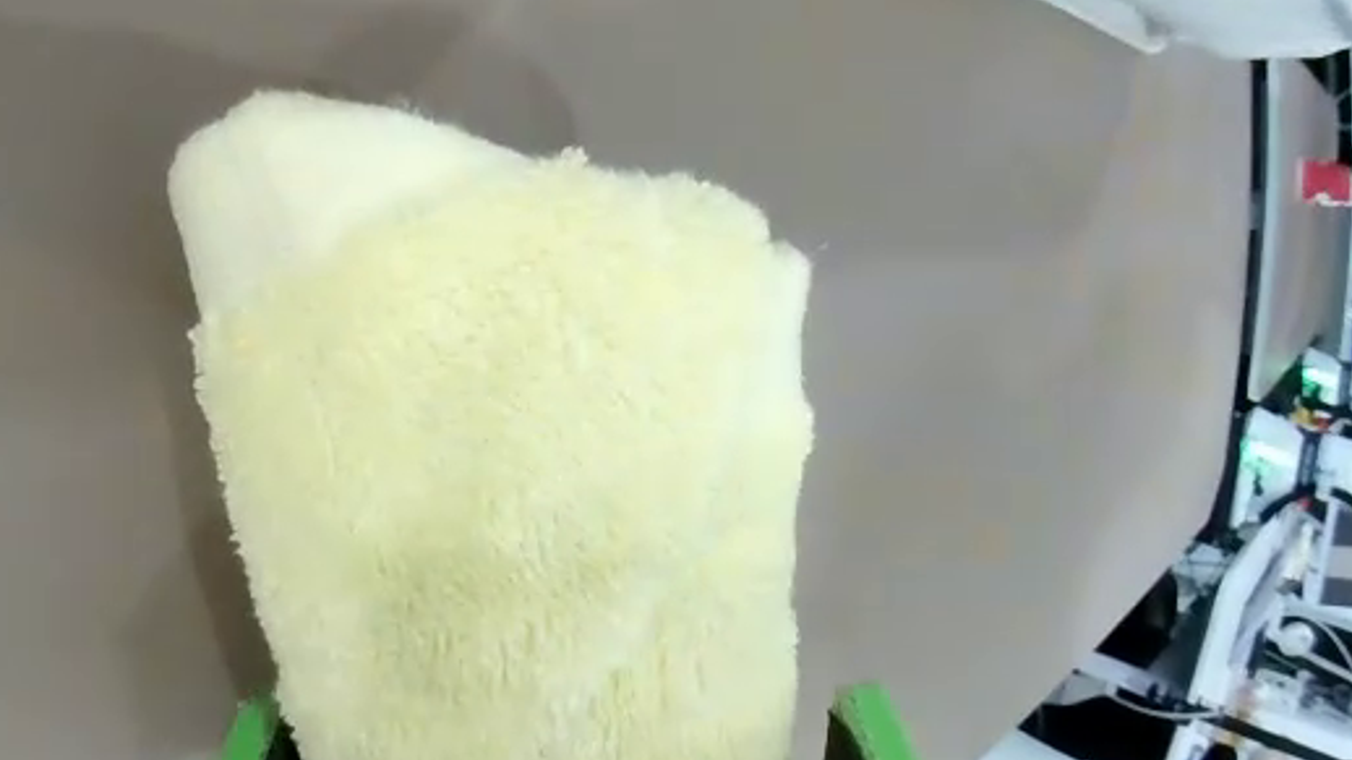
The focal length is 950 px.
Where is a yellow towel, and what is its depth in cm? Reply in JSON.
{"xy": [523, 646], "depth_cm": 10.3}
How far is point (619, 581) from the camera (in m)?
0.10
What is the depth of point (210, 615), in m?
0.14
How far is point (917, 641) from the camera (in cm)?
29.7
